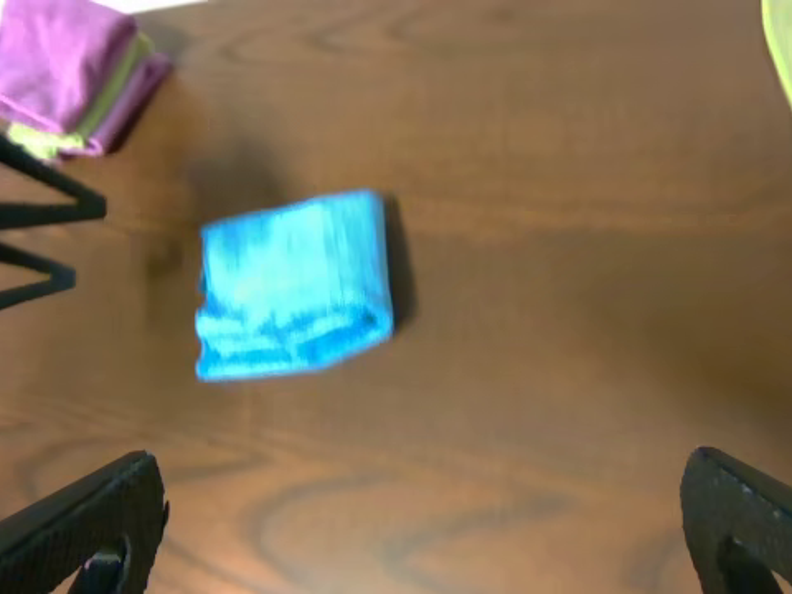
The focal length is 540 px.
To be level with the cloth near <296, 312>, the gripper must still advance 10.1 inches.
To reach the cloth near <296, 312>, the hand has to go left.
